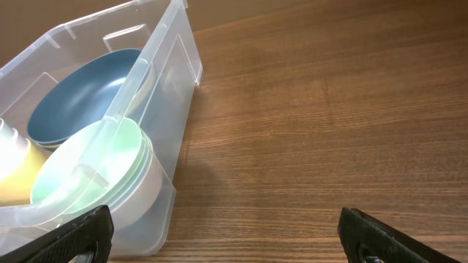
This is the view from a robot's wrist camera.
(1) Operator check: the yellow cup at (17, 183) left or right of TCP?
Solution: Left
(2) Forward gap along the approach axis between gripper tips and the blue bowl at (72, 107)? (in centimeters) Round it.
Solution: 31 cm
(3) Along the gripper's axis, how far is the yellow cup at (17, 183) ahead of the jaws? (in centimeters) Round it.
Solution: 12 cm
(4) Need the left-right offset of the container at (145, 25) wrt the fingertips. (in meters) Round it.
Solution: 0.16 m left
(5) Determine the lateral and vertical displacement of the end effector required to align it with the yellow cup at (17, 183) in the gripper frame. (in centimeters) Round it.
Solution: 22 cm left; 8 cm down
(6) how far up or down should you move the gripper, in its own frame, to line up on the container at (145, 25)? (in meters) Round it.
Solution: 0.07 m up
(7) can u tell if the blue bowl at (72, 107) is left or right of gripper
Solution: Left
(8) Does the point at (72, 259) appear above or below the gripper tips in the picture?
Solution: Below
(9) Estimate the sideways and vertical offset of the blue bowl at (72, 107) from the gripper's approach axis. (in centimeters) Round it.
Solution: 28 cm left; 6 cm down
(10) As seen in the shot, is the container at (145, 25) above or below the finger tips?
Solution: Above
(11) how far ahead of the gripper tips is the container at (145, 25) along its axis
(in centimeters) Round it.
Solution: 39 cm
